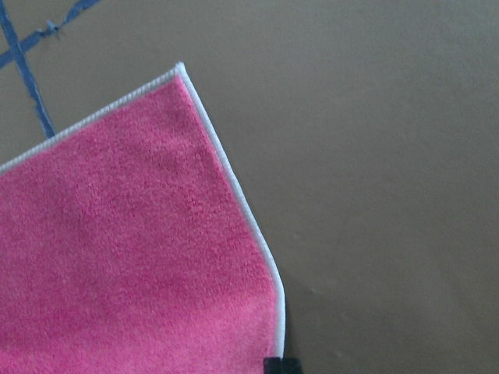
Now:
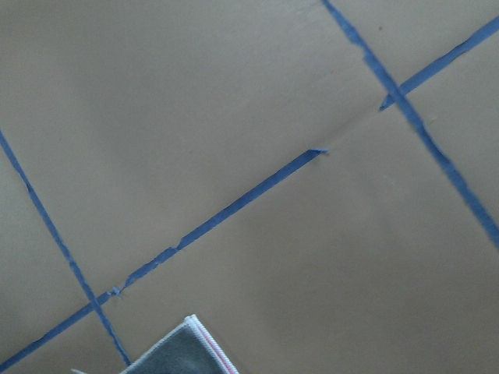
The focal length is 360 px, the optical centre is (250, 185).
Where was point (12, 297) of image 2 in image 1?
out of view
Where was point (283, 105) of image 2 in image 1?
out of view
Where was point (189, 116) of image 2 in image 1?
out of view
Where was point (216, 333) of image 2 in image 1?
[196, 85]
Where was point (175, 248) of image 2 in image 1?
out of view
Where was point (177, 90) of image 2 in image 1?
out of view
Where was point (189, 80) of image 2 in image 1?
out of view
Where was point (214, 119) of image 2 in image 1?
out of view
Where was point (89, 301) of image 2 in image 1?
[9, 46]
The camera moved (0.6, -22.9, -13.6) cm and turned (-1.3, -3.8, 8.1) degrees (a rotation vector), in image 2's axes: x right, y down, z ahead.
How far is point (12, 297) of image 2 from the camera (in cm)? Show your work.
In image 1: out of view, so can't triangulate
Depth by eye ≈ 46.5 cm
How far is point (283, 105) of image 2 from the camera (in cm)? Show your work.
In image 1: out of view, so can't triangulate
Depth by eye ≈ 35.6 cm
